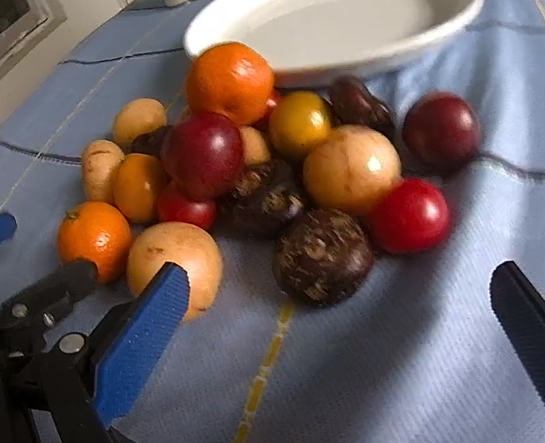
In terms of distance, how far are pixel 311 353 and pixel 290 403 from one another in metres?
0.023

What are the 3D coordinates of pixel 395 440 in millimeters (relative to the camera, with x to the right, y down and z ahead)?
(38, 79, 108)

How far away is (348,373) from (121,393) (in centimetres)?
8.6

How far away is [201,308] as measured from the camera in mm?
155

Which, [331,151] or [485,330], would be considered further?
[331,151]

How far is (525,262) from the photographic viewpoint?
12.9 cm

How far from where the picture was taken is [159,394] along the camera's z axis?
0.151 m

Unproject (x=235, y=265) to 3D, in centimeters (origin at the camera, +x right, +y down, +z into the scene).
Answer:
(-1.9, 2.2, 18.1)

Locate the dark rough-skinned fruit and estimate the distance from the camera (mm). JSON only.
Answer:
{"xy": [324, 255], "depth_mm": 143}

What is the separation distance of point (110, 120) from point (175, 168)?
0.192 meters

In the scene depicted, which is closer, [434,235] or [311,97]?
[434,235]

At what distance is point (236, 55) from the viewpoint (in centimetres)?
17.0

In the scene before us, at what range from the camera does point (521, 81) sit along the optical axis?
0.184 metres

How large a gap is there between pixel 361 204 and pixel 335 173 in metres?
0.018

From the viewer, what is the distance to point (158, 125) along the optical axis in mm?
253

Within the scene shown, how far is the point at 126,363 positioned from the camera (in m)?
0.080

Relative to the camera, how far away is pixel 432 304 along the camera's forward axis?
0.427ft

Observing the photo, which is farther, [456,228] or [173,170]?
[173,170]
